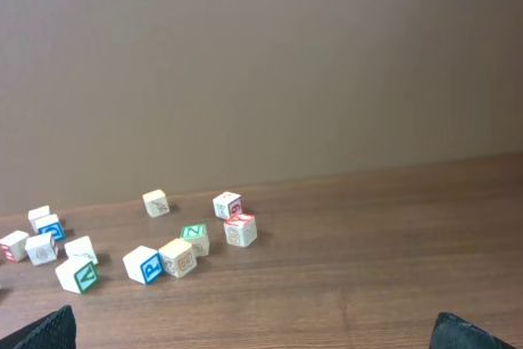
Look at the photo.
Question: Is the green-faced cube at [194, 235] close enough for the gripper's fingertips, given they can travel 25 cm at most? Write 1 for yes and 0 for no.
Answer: 0

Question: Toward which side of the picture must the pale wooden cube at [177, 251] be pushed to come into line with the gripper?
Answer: right

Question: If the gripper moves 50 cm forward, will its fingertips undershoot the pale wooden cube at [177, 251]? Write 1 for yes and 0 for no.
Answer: 0

